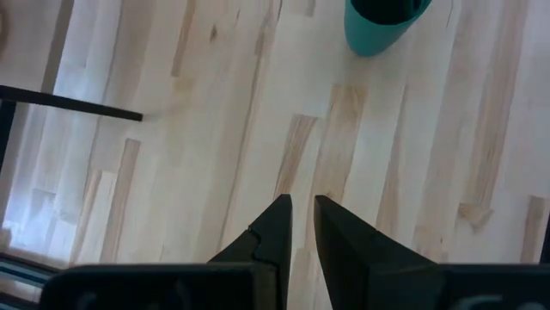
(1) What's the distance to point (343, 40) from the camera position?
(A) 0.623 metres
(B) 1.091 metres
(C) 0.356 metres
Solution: (C) 0.356 metres
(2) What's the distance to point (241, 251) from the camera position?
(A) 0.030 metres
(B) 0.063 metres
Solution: (B) 0.063 metres
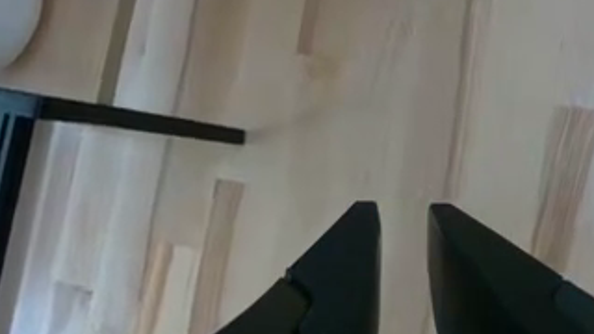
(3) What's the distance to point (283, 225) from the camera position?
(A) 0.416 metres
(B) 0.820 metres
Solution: (A) 0.416 metres
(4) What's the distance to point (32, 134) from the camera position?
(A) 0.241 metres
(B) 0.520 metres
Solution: (B) 0.520 metres
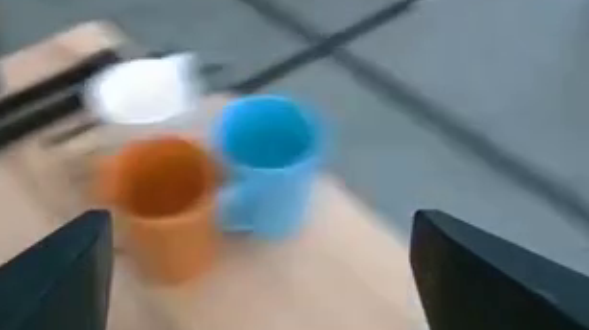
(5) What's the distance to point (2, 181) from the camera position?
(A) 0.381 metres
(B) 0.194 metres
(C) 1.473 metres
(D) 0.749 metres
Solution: (D) 0.749 metres
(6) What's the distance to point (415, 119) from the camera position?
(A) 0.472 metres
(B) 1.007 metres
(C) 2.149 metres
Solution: (C) 2.149 metres
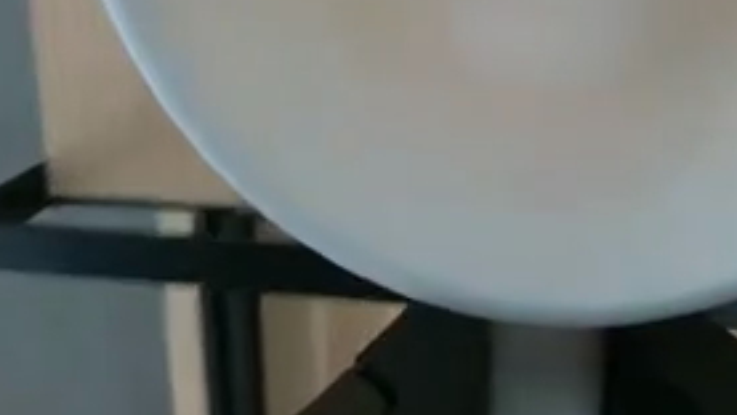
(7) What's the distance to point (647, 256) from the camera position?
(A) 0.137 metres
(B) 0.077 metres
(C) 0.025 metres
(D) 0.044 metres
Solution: (B) 0.077 metres
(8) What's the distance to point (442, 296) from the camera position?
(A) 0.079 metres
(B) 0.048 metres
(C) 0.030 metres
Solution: (A) 0.079 metres
